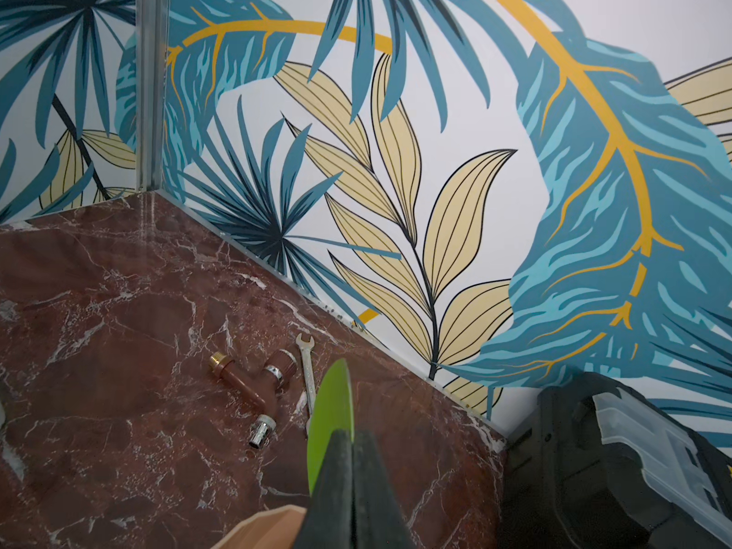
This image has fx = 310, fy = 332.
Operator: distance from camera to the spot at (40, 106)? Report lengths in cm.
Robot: In this image, the depth of the spot at (40, 106) is roughly 41.7 cm.
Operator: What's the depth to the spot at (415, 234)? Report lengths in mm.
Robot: The spot at (415, 234) sits 473 mm from the camera.
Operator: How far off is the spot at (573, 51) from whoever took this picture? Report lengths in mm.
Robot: Along the camera's viewing axis, the spot at (573, 51) is 341 mm out.
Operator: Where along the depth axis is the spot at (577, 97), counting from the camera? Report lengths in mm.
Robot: The estimated depth of the spot at (577, 97) from the camera is 354 mm.
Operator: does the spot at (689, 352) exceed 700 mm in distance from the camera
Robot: No.
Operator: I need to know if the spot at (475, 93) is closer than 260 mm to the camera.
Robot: No.
